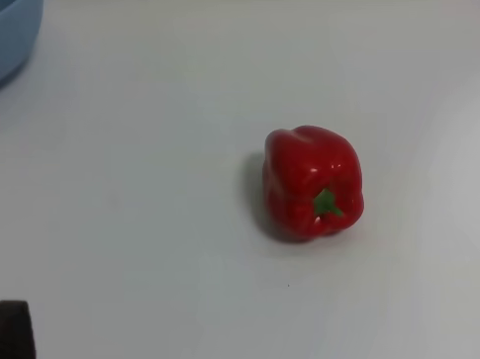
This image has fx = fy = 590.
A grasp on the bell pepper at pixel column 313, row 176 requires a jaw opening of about 3 in.
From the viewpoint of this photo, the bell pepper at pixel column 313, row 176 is 16 in away.
